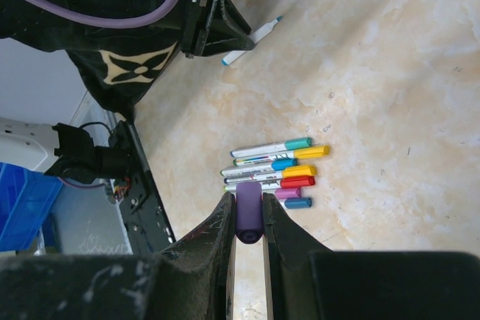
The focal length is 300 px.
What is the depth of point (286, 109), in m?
0.38
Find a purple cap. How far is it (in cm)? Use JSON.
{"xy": [249, 203], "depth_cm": 13.9}
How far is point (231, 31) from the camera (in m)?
0.37
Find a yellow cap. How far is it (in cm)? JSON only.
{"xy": [316, 151], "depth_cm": 33.1}
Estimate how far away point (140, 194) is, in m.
0.55
